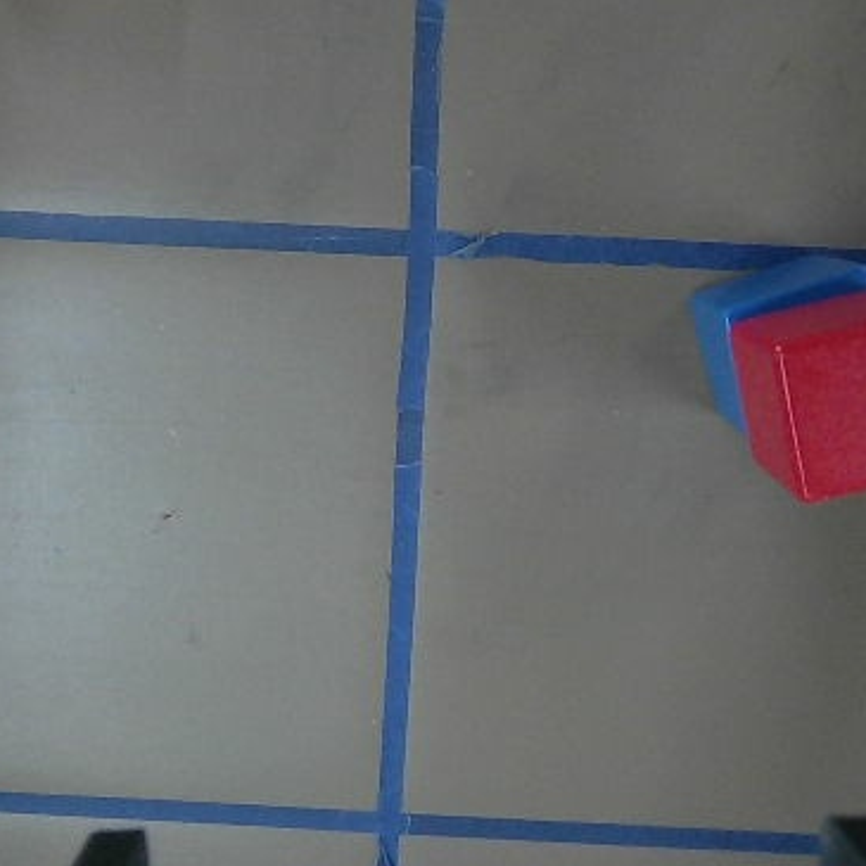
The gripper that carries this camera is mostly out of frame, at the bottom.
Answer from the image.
How does the arm need to move the fingertips, in the gripper frame, to reach the blue block seen at (x=810, y=278) (inches)? Reply in plain English.
=> 4.9 in to the right, 3.8 in up and 8.4 in forward in the hand's frame.
What's the remaining forward stroke to the red block seen at (x=848, y=378) (inches)? Tell me briefly.
=> Roughly 6.4 in.
Please report the left/right offset of the red block seen at (x=848, y=378) from the gripper. Report lengths in inches. Reply in plain English.
=> For the red block seen at (x=848, y=378): 4.6 in to the right.
